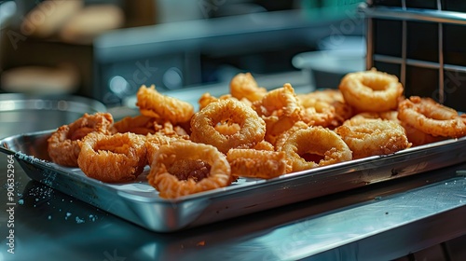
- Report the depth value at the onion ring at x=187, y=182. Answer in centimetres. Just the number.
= 93.8
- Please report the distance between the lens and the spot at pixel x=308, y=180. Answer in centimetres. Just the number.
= 97.8
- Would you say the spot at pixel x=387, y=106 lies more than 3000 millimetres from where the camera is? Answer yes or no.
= no
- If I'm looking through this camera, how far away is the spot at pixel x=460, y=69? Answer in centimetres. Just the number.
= 115.5
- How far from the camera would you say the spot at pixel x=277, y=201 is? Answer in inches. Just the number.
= 38.4
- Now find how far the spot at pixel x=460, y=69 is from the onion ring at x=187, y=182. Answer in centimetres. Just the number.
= 38.8
